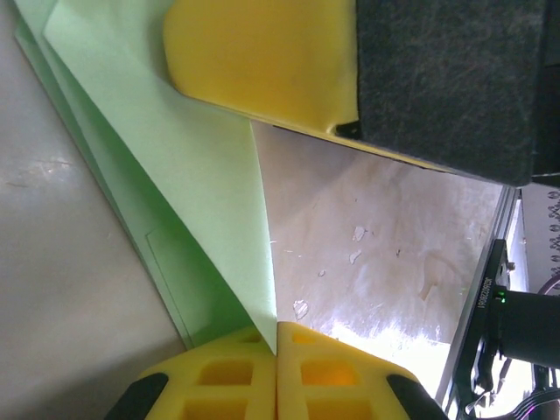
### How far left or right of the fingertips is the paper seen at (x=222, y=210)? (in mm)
12 mm left

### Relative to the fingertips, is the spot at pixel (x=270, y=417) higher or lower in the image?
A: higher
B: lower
B: lower

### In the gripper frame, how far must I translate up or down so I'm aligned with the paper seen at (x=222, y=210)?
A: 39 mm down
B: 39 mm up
B: 39 mm up

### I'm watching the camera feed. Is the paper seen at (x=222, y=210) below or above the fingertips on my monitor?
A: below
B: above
B: above

